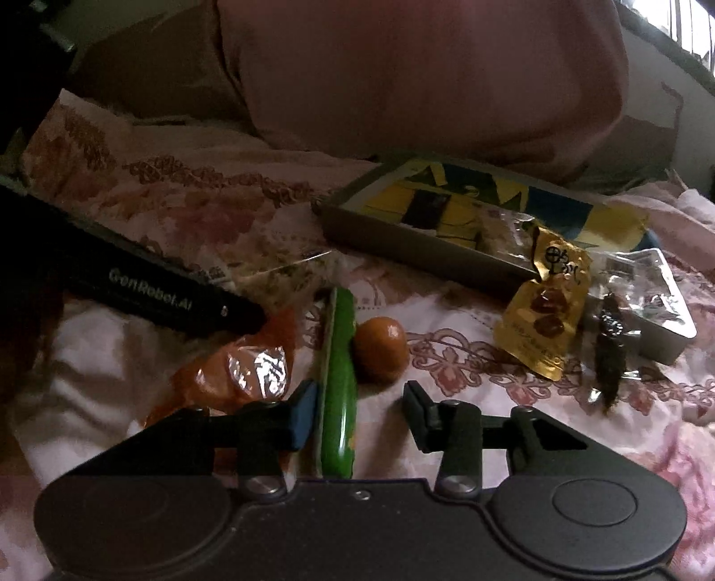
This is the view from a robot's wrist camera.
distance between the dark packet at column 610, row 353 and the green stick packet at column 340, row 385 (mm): 174
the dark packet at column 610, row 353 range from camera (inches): 6.8
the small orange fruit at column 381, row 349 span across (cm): 3.0
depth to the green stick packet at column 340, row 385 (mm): 146
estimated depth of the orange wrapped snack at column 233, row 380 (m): 0.135
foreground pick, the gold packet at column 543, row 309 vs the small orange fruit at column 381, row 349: small orange fruit
